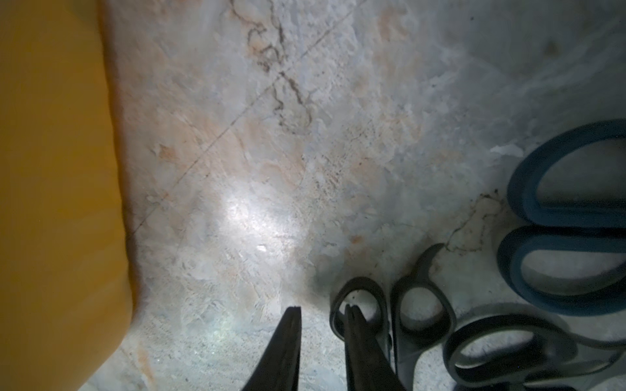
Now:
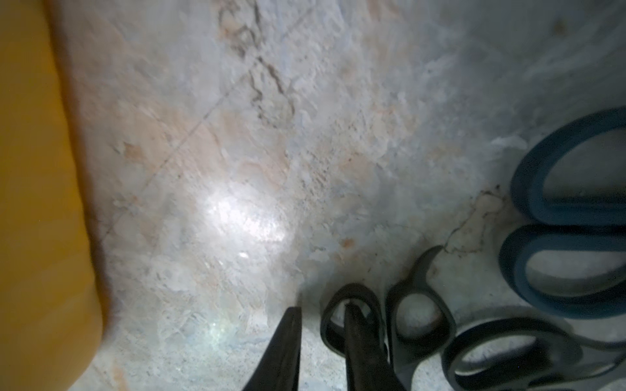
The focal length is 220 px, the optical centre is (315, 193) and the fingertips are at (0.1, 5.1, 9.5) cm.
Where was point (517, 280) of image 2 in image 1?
[514, 278]
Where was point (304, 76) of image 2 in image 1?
[321, 89]
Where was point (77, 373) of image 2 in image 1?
[107, 353]
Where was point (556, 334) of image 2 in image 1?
[552, 331]
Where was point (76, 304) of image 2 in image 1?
[110, 291]
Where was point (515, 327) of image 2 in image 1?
[513, 323]
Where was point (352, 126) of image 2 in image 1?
[363, 133]
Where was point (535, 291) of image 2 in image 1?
[531, 289]
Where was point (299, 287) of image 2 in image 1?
[311, 279]
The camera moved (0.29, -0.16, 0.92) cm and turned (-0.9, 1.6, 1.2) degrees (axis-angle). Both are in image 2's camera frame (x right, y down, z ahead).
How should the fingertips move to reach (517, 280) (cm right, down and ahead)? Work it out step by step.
Same point in image 1: (514, 278)
Lens distortion: small
Corrected for the turn = (514, 278) rotated by (0.9, -1.6, -1.2) degrees = (504, 268)
Parallax in x = 504 - 517 = -13 px
Pixels from centre = 504 - 315 = 189 px
Depth = (focal length · move right - pixels from centre · move ahead) / parallax = (220 · 0.29 - 189 · 0.92) / (-13) = (63.8 - 173.88) / (-13) = -110.08 / (-13) = 8.5 cm
Right of the camera ≈ 7.8 cm
Down from the camera ≈ 3.1 cm
Offset = (right, down, depth) - fingertips = (7.8, 3.1, 8.5) - (0.1, 5.1, 9.5) = (7.7, -2.0, -1.0) cm
Between the fingers? no
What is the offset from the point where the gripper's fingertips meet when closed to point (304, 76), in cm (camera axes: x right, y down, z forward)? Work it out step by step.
Same point in image 1: (321, 89)
Lens distortion: small
Corrected for the turn = (321, 89) rotated by (0.9, -1.6, -1.2) degrees = (313, 85)
Parallax in x = 313 - 304 = 9 px, too small to triangulate
Estimated depth ≈ 7.6 cm
Right of the camera ≈ -0.4 cm
Down from the camera ≈ -3.8 cm
Offset = (right, down, depth) - fingertips = (-0.4, -3.8, 7.6) - (0.1, 5.1, 9.5) = (-0.5, -8.9, -1.9) cm
Between the fingers? no
